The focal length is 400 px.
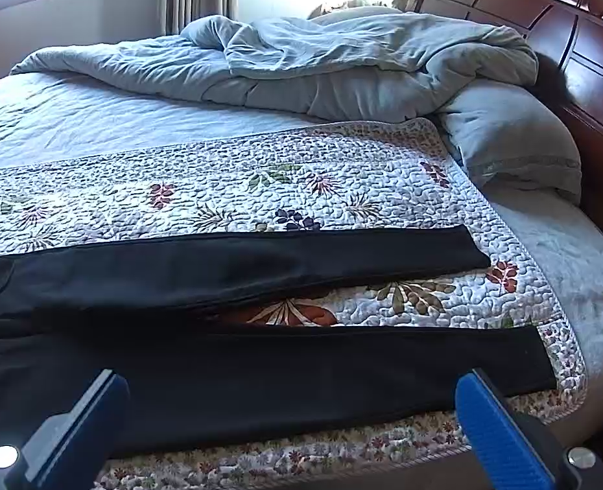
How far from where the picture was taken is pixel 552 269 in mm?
673

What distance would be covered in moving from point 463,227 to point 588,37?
0.82 metres

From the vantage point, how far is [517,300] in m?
0.60

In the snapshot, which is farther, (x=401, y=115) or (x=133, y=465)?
(x=401, y=115)

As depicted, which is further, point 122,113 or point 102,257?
point 122,113

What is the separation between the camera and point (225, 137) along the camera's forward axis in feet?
3.21

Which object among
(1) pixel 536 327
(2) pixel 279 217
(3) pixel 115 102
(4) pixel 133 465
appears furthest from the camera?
(3) pixel 115 102

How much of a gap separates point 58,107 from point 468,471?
151.1 centimetres

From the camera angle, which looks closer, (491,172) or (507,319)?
(507,319)

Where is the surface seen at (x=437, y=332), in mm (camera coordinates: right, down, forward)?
(198, 126, 544)

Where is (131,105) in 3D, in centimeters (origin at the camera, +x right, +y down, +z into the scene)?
(-55.0, -45.9, 115.7)

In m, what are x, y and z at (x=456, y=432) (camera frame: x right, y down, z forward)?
(0.200, 0.237, 0.440)

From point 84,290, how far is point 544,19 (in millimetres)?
1494

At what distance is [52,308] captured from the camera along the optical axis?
49.0 cm

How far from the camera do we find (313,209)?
2.449 feet

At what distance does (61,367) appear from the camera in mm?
431

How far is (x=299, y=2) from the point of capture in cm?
198.5

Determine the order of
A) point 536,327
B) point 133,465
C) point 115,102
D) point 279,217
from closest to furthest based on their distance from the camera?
point 133,465, point 536,327, point 279,217, point 115,102

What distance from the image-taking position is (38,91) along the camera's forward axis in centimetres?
122.0

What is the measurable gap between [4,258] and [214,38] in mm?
1086

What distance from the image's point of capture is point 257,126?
1033mm

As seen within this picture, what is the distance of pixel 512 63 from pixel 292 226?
856 mm

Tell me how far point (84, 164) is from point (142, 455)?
0.74 metres
